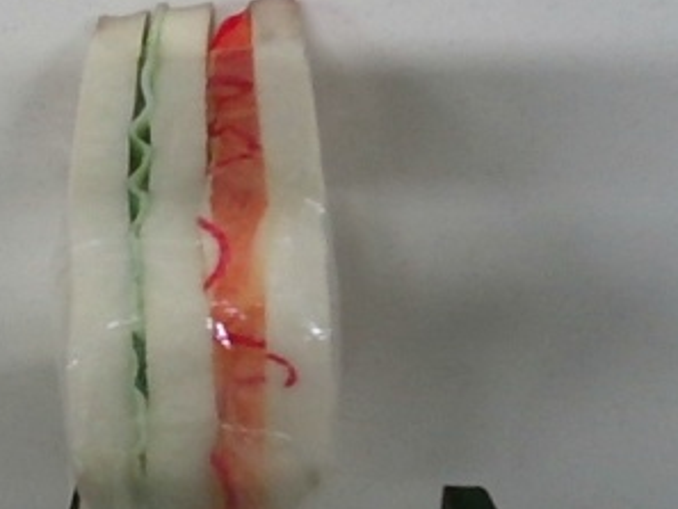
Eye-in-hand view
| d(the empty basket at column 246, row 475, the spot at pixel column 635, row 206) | Empty basket not found |
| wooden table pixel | Not in view |
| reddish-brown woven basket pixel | No reddish-brown woven basket visible |
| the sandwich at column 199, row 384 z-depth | 153 mm |
